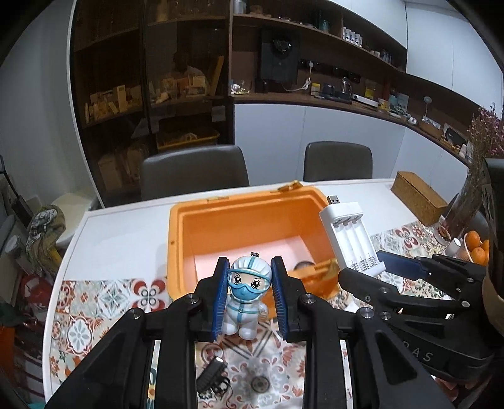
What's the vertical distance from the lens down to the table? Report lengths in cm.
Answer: 35.3 centimeters
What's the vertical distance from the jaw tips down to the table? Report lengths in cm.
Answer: 24.2 centimeters
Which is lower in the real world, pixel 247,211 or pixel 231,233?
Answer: pixel 231,233
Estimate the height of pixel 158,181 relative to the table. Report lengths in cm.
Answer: 3.8 centimeters
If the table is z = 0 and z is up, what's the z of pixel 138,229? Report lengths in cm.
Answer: 0.0 centimeters
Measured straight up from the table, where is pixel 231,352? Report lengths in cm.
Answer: 0.0 centimeters
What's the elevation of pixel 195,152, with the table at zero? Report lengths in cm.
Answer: 10.6 centimeters
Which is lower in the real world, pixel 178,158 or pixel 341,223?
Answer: pixel 178,158
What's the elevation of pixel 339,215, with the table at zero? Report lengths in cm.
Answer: 25.4 centimeters
